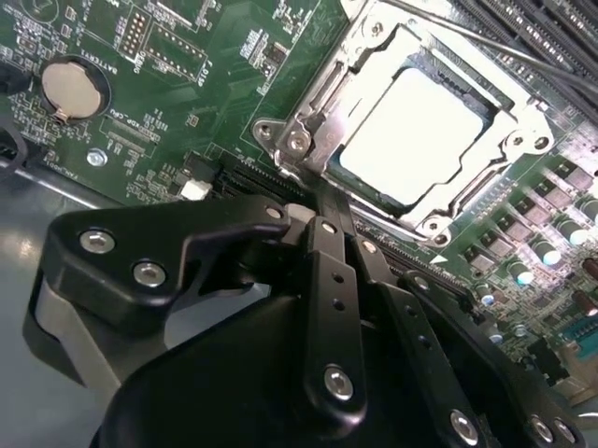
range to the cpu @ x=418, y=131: 14 cm
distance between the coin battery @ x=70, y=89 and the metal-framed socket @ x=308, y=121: 9 cm
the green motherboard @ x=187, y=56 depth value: 13 cm
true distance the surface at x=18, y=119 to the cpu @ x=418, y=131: 15 cm
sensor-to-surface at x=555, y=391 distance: 20 cm
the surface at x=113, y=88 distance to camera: 14 cm
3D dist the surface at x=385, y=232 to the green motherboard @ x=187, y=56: 11 cm
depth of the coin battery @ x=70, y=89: 13 cm
